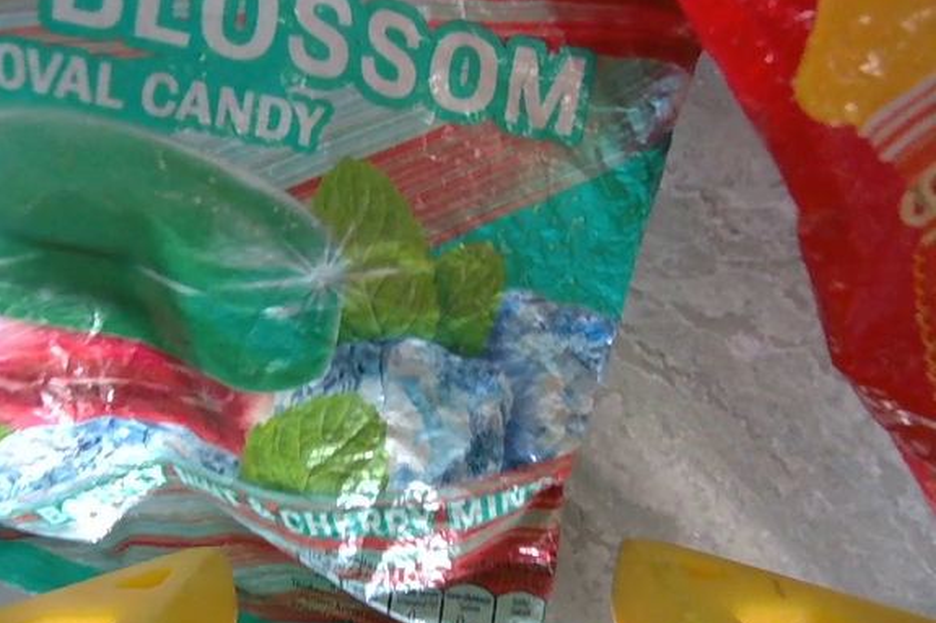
If the picture stays fixed, which way must the frame move to put the green-red mint candy packet near (269, 269) in the centre, left or right?

Left

If you were moving the green-red mint candy packet near (269, 269) instead, would you move it right or left, as the camera sees it, to put it dead centre?

Right

Left or right: which direction should I push the red cookie bag near (822, 139) to close its gap with the photo's centre line?

Left

Which image half, left or right, should the arm drop a lid in so it is on the other side from the part of the red cookie bag near (822, 139)?

Left

